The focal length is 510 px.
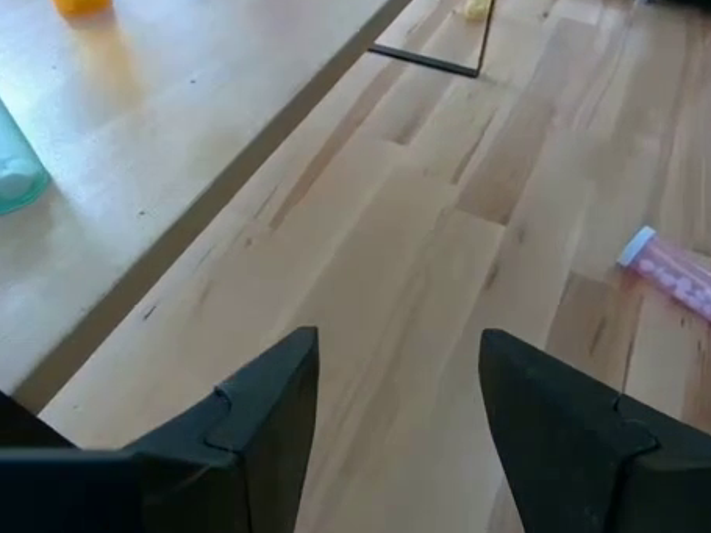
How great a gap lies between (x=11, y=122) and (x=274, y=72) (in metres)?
0.084

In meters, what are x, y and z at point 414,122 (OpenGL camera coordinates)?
(0.047, 0.113, -0.397)

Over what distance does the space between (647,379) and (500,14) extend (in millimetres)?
388

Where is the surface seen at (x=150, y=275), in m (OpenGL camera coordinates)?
(-0.055, -0.002, -0.135)

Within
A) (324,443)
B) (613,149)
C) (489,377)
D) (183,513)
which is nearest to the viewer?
(183,513)

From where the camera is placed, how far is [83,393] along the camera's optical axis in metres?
0.267

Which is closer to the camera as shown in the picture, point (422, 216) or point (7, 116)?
point (7, 116)

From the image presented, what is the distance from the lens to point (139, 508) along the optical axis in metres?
0.035

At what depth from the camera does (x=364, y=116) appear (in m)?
0.402

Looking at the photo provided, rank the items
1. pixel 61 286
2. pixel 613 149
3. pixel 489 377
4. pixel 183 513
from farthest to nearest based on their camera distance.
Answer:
pixel 613 149
pixel 61 286
pixel 489 377
pixel 183 513

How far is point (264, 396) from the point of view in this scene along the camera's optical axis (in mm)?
72

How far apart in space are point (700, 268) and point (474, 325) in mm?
132

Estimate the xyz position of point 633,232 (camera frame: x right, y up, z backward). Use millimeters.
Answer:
(180, 22, -324)

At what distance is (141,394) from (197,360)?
0.107 ft

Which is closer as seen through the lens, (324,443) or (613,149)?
(324,443)

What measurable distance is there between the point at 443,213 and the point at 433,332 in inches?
3.59

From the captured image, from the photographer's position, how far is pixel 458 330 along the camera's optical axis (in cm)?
28.4

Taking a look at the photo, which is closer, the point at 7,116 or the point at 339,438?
the point at 7,116

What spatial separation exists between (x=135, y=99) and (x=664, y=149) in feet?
1.200

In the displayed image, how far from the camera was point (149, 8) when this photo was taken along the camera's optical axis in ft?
0.697

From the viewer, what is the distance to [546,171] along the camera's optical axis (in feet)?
1.179

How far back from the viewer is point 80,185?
0.488 ft

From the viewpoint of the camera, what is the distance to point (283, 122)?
0.171 metres
